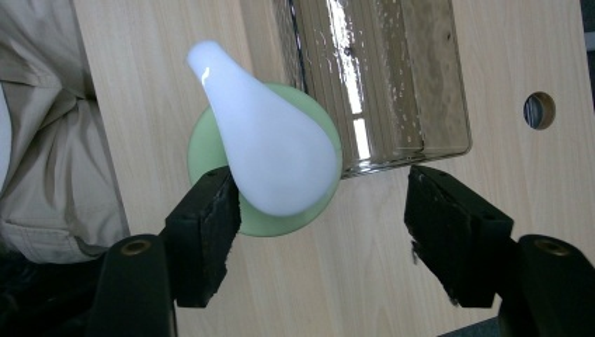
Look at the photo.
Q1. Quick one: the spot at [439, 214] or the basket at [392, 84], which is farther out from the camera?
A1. basket at [392, 84]

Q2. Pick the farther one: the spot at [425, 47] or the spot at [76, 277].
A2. spot at [76, 277]

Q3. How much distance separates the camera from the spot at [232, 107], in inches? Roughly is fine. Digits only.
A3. 3

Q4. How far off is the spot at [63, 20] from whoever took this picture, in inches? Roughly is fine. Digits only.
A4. 13

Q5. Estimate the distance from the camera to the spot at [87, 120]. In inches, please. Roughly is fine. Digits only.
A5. 14

